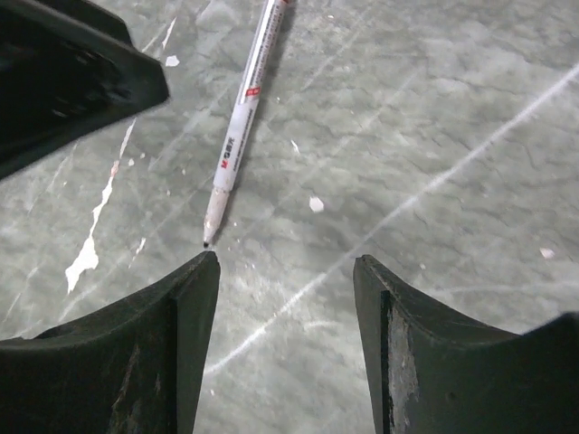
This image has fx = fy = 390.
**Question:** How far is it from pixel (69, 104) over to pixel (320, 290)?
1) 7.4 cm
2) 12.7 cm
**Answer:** 2)

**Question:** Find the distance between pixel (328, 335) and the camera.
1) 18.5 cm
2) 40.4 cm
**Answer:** 1)

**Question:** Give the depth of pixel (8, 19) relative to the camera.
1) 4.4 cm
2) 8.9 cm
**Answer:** 2)

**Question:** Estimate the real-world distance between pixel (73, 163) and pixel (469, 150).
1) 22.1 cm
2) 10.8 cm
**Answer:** 1)

